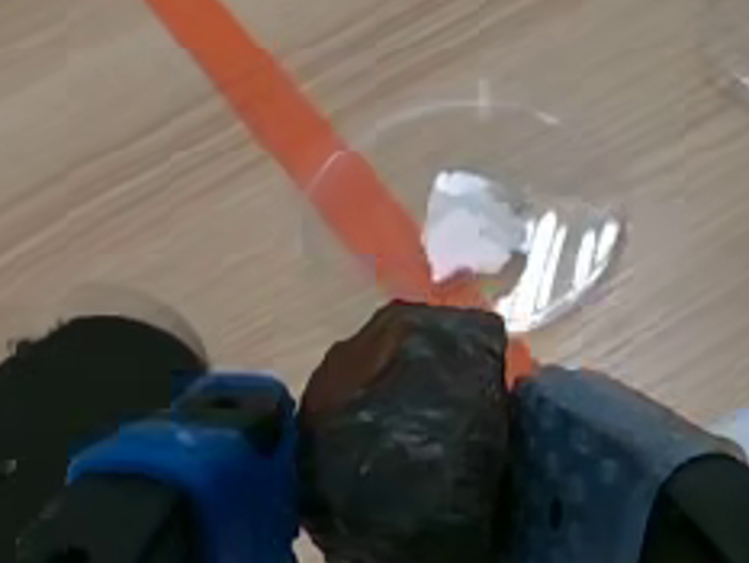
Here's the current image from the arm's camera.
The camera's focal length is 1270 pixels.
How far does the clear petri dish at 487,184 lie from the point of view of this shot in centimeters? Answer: 34.4
